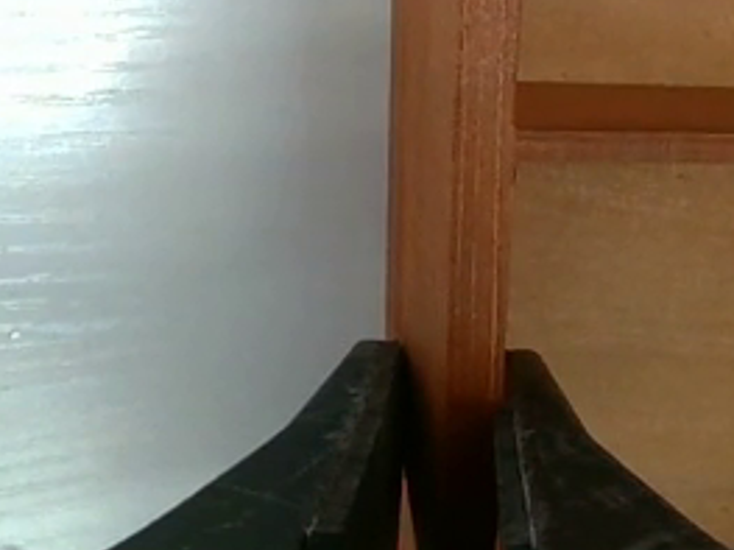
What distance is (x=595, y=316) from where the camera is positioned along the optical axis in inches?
6.32

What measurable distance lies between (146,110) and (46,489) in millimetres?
56

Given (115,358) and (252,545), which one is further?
(115,358)

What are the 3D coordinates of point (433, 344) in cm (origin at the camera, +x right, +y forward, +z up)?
(0.7, 11.8, -0.7)

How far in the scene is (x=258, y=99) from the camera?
0.15 meters

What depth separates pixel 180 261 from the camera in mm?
152

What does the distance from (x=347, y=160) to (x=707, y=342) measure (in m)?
0.06

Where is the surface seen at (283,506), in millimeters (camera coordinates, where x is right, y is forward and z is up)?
(-7, 91, -19)

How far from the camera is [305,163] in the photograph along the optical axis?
150 millimetres

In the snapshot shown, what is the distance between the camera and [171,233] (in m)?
0.15

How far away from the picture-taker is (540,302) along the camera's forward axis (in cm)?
15.9

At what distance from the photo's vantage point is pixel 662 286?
0.16 m

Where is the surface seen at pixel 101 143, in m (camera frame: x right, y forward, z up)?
(-0.034, 0.147, 0.017)

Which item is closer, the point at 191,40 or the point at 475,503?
the point at 475,503

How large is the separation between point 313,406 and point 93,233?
0.155 feet

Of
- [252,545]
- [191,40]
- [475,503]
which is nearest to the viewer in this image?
[252,545]

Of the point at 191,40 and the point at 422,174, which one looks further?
the point at 191,40

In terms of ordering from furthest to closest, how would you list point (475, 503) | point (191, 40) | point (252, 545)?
point (191, 40) → point (475, 503) → point (252, 545)

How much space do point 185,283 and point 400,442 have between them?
0.138 feet

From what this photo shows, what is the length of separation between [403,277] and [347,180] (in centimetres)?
2.1

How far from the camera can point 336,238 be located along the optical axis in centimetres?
15.4

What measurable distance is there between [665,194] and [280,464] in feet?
0.26

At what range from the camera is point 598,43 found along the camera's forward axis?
149 millimetres
